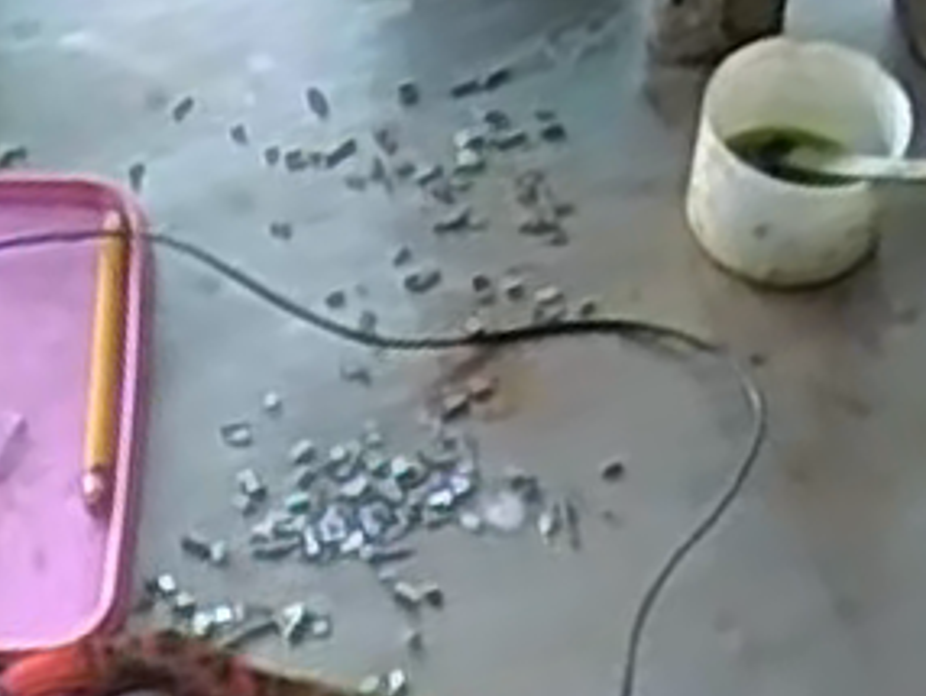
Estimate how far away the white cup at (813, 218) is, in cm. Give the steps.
Edges: (795, 36), (795, 287)
Actual size ≈ 8.4 cm
Apparent size = 287 − 36 = 251 px
Focal length ≈ 2210 px
Depth = focal length × actual size / apparent size = 2210 × 8.4 / 251 = 74.0 cm
